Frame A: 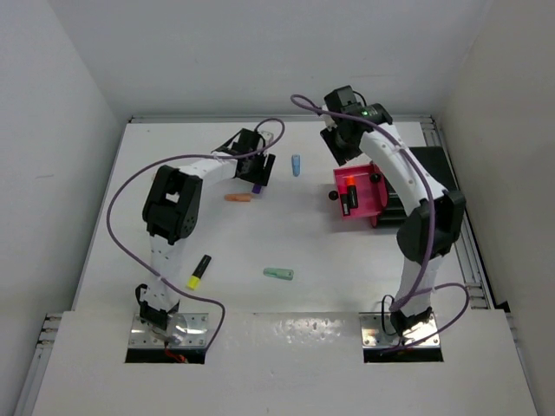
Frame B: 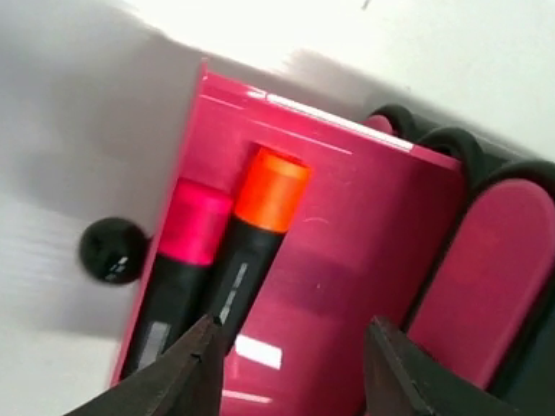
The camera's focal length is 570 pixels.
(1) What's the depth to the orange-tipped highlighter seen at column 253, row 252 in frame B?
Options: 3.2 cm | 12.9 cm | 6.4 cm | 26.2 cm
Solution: 26.2 cm
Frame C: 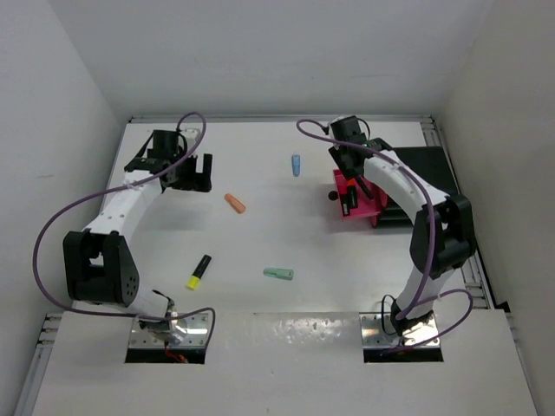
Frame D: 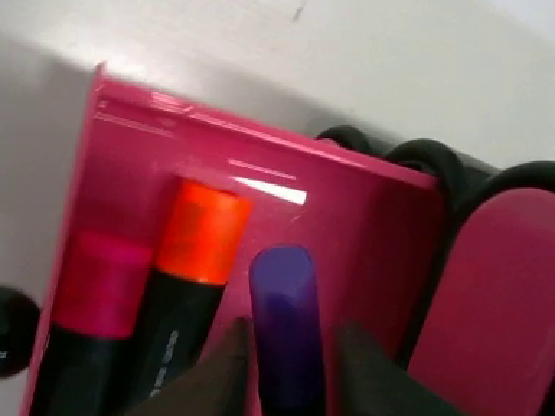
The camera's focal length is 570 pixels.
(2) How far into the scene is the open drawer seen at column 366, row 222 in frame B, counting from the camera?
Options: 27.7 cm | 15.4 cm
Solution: 27.7 cm
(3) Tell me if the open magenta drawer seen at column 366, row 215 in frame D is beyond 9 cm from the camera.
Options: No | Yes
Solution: Yes
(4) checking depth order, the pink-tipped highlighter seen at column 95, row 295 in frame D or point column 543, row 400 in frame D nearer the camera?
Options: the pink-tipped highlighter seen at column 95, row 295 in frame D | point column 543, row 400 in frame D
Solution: point column 543, row 400 in frame D
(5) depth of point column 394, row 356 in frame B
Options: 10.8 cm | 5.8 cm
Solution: 10.8 cm
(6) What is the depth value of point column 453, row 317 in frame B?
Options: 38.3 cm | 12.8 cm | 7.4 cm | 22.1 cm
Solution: 22.1 cm
